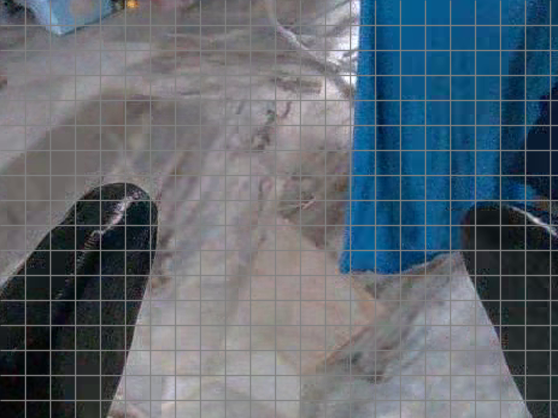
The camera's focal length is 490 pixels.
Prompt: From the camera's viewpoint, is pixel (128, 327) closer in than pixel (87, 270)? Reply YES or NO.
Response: NO

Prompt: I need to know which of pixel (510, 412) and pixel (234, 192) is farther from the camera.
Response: pixel (234, 192)

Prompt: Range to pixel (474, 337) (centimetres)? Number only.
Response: 87.7

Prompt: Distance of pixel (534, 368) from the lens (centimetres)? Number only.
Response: 8.0

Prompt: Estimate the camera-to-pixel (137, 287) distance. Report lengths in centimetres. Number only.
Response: 9.3

